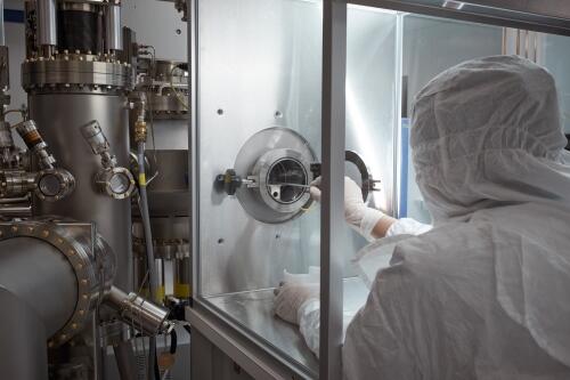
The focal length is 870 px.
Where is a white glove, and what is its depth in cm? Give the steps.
Pixel: (353, 208)
Opposite edges: (317, 178), (375, 225)
Apparent size = sqrt((375 - 317)^2 + (225 - 178)^2) = 75 px
Actual size ≈ 18.9 cm
Depth = focal length * actual size / apparent size = 870 * 18.9 / 75 = 219.2 cm
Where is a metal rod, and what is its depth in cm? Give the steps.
Pixel: (113, 29)
Opposite edges: (112, 5), (114, 50)
Apparent size = sqrt((114 - 112)^2 + (50 - 5)^2) = 45 px
Actual size ≈ 11.4 cm
Depth = focal length * actual size / apparent size = 870 * 11.4 / 45 = 220.4 cm
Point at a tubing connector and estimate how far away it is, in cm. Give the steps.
Pixel: (139, 313)
Opposite edges: (107, 294), (170, 330)
Apparent size = sqrt((170 - 107)^2 + (330 - 294)^2) = 73 px
Actual size ≈ 17.8 cm
Depth = focal length * actual size / apparent size = 870 * 17.8 / 73 = 212.1 cm
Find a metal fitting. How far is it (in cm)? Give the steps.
Pixel: (110, 170)
Opposite edges: (88, 123), (123, 199)
Apparent size = sqrt((123 - 88)^2 + (199 - 123)^2) = 84 px
Actual size ≈ 20.7 cm
Depth = focal length * actual size / apparent size = 870 * 20.7 / 84 = 214.4 cm
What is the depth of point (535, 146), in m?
1.669
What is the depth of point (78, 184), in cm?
217.1
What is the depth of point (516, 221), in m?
1.619
